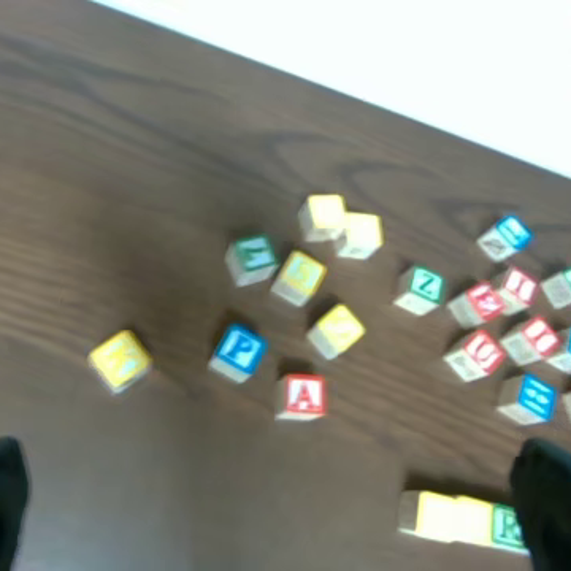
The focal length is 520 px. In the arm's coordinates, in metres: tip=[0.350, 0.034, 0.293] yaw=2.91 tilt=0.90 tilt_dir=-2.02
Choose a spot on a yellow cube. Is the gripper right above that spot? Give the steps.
Yellow cube: pixel (119, 359)
Where the gripper would land: (150, 499)
Gap right in the image ≈ -0.032 m
Gap up in the image ≈ 0.090 m
Image right, in the arm's axes = (cos(yaw), sin(yaw)) = (cos(2.91), sin(2.91)) = (-0.973, 0.230)
Image up, in the arm's axes = (-sin(yaw), cos(yaw)) = (-0.230, -0.973)
Move = gap right · image right + gap up · image up = -0.032 · (-0.973, 0.230) + 0.090 · (-0.230, -0.973) = (0.010, -0.095) m
New position = tip + move = (0.350, 0.034) + (0.010, -0.095) = (0.360, -0.061) m
Length of the move = √(0.010² + (-0.095)²) = 0.096 m
Lined up (within 0.02 m)? 0.096 ≥ 0.02, so no
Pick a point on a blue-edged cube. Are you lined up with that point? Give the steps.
Blue-edged cube: pixel (527, 398)
Where the gripper would land: (150, 499)
Gap right in the image ≈ 0.301 m
Gap up in the image ≈ 0.081 m
Image right, in the arm's axes = (cos(yaw), sin(yaw)) = (cos(2.91), sin(2.91)) = (-0.973, 0.230)
Image up, in the arm's axes = (-sin(yaw), cos(yaw)) = (-0.230, -0.973)
Move = gap right · image right + gap up · image up = 0.301 · (-0.973, 0.230) + 0.081 · (-0.230, -0.973) = (-0.312, -0.010) m
New position = tip + move = (0.350, 0.034) + (-0.312, -0.010) = (0.038, 0.024) m
Length of the move = √((-0.312)² + (-0.010)²) = 0.312 m
Lined up (within 0.02 m)? 0.312 ≥ 0.02, so no
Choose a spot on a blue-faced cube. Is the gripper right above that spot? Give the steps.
Blue-faced cube: pixel (241, 348)
Where the gripper would land: (150, 499)
Gap right in the image ≈ 0.055 m
Gap up in the image ≈ 0.106 m
Image right, in the arm's axes = (cos(yaw), sin(yaw)) = (cos(2.91), sin(2.91)) = (-0.973, 0.230)
Image up, in the arm's axes = (-sin(yaw), cos(yaw)) = (-0.230, -0.973)
Move = gap right · image right + gap up · image up = 0.055 · (-0.973, 0.230) + 0.106 · (-0.230, -0.973) = (-0.078, -0.090) m
New position = tip + move = (0.350, 0.034) + (-0.078, -0.090) = (0.272, -0.056) m
Length of the move = √((-0.078)² + (-0.090)²) = 0.119 m
Lined up (within 0.02 m)? 0.119 ≥ 0.02, so no
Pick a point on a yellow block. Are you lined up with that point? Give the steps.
Yellow block: pixel (341, 327)
Where the gripper would land: (150, 499)
Gap right in the image ≈ 0.136 m
Gap up in the image ≈ 0.130 m
Image right, in the arm's axes = (cos(yaw), sin(yaw)) = (cos(2.91), sin(2.91)) = (-0.973, 0.230)
Image up, in the arm's axes = (-sin(yaw), cos(yaw)) = (-0.230, -0.973)
Move = gap right · image right + gap up · image up = 0.136 · (-0.973, 0.230) + 0.130 · (-0.230, -0.973) = (-0.162, -0.095) m
New position = tip + move = (0.350, 0.034) + (-0.162, -0.095) = (0.188, -0.061) m
Length of the move = √((-0.162)² + (-0.095)²) = 0.188 m
Lined up (within 0.02 m)? 0.188 ≥ 0.02, so no
